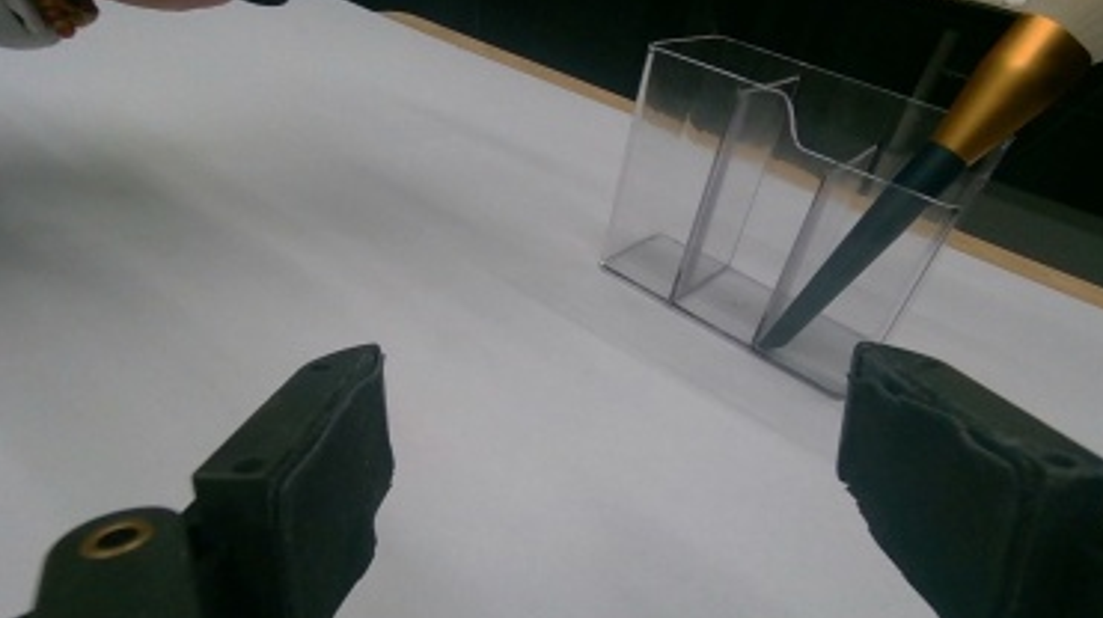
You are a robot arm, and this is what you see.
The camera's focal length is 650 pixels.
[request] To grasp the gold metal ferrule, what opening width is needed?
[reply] 2.4 centimetres
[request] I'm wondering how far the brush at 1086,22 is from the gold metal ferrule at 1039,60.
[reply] 1.5 centimetres
